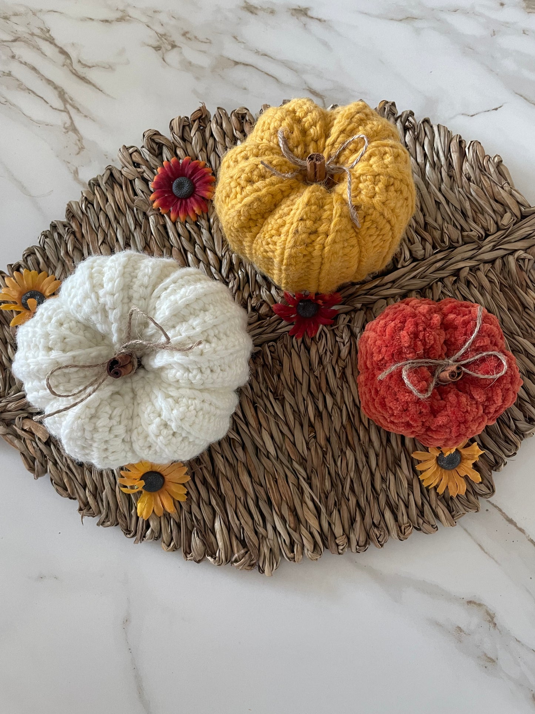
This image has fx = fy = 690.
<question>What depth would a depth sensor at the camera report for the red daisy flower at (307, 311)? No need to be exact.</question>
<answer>~46 cm</answer>
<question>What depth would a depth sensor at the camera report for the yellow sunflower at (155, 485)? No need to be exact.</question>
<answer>~47 cm</answer>
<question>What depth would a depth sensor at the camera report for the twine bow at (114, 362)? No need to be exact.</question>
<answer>~39 cm</answer>
